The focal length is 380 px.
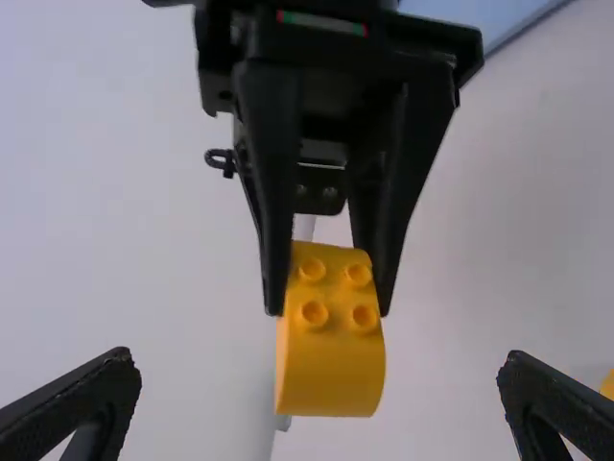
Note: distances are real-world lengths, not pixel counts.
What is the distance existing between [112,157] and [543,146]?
0.486 m

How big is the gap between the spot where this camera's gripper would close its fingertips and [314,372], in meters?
0.010

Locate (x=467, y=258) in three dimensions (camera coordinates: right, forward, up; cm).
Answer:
(13.2, 32.4, -2.1)

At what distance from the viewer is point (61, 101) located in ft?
1.569

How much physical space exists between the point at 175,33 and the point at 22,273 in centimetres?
42.2

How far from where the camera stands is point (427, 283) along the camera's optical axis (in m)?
0.351

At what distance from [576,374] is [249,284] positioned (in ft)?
1.284

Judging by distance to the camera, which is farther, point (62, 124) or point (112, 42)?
point (112, 42)

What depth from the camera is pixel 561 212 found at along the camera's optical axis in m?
0.272

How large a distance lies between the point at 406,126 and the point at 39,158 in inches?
19.21

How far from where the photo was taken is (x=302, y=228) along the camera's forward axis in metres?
0.601

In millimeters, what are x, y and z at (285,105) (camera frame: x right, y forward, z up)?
(-9, 107, 37)

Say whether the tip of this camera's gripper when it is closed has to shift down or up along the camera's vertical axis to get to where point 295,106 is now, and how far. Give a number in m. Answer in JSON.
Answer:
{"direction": "up", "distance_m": 0.071}

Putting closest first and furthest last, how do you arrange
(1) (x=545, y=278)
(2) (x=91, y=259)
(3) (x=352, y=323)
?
(3) (x=352, y=323)
(1) (x=545, y=278)
(2) (x=91, y=259)

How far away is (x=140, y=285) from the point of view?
0.446 m

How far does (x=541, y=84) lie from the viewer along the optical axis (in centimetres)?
33.1

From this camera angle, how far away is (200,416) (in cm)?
44.0

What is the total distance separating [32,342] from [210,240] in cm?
22.3

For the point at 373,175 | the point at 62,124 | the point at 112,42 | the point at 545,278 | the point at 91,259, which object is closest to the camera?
the point at 373,175

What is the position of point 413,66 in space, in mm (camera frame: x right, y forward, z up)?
(31, 116, 52)

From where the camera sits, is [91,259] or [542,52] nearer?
[542,52]

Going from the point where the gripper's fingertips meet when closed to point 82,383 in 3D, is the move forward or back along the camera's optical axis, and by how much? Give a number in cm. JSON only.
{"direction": "back", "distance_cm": 2.1}

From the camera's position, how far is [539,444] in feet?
0.263

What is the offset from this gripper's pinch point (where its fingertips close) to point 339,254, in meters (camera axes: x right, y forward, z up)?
(0.008, 0.031, 0.027)

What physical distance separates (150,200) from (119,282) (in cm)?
11.5

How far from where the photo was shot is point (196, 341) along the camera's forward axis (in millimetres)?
463

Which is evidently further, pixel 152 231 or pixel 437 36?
pixel 152 231
